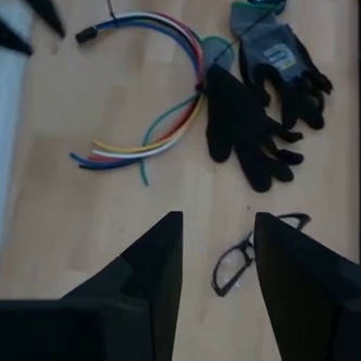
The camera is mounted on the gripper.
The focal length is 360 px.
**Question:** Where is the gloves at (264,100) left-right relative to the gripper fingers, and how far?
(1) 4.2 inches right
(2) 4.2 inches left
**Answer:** 1

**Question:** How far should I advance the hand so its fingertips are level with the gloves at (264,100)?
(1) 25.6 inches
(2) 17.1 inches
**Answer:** 2

